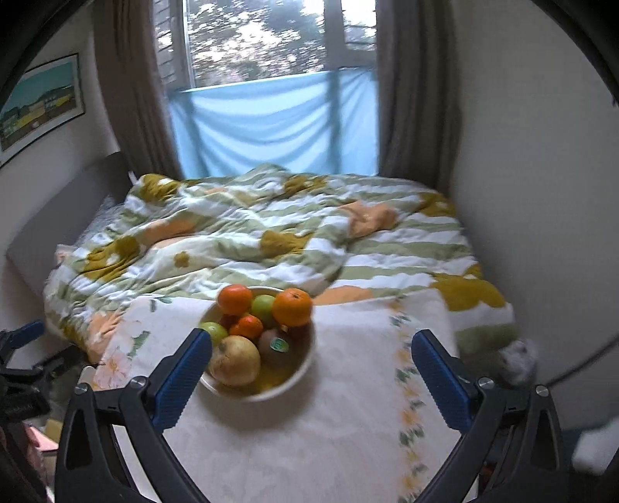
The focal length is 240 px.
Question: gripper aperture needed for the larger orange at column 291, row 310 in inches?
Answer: 2.2

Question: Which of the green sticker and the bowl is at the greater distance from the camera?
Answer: bowl

